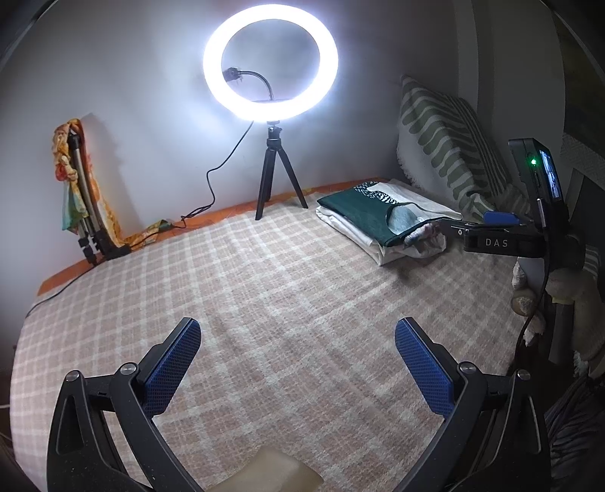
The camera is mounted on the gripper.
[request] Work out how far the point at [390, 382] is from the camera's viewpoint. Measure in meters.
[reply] 0.219 meters
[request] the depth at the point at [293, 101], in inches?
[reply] 14.8 inches
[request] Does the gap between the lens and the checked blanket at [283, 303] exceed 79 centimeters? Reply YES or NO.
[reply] NO
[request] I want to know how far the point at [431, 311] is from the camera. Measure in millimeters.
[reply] 299 millimeters
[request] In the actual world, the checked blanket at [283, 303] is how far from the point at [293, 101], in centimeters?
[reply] 35.9 centimeters
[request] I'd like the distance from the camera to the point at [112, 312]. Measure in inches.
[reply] 11.4 inches
